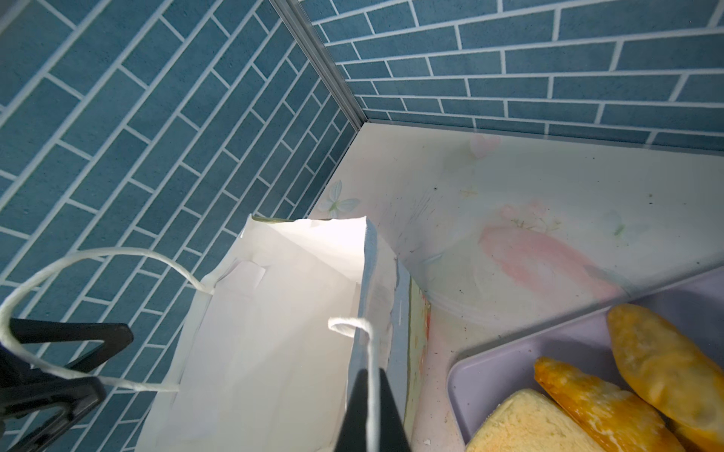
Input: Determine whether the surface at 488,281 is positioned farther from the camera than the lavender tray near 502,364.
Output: Yes.
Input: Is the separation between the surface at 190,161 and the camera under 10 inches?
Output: No.
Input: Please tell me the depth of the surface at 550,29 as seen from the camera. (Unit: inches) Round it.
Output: The surface at 550,29 sits about 12 inches away.
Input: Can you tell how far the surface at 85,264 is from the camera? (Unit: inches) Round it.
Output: Depth: 16 inches.
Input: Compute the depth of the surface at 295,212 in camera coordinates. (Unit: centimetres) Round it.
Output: About 65 centimetres.
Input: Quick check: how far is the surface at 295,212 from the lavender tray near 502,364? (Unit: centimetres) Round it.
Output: About 53 centimetres.
